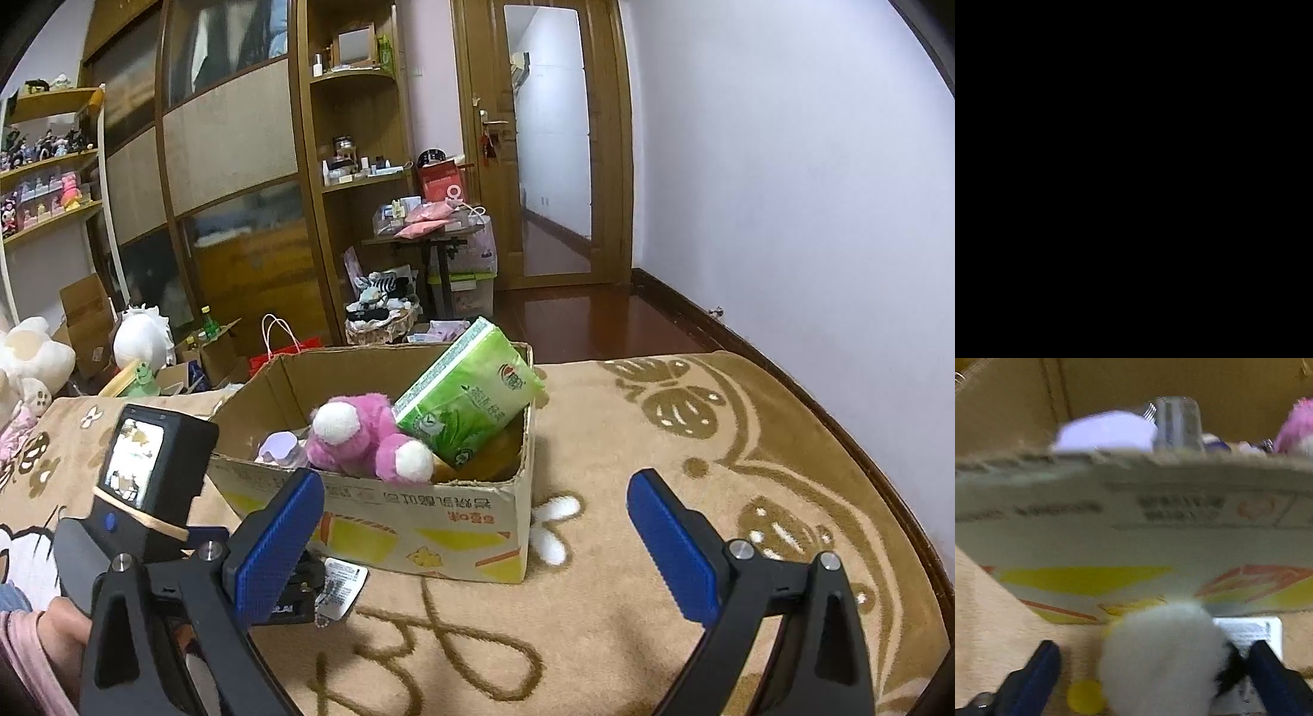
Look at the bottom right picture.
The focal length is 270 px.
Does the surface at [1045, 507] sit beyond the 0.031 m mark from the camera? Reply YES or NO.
YES
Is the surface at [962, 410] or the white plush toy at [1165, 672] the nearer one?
the surface at [962, 410]
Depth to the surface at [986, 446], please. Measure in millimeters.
approximately 77 mm
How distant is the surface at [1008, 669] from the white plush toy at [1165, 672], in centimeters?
approximately 8.8 cm
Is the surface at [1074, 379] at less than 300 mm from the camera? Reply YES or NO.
YES
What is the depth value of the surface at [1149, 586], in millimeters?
approximately 87 mm
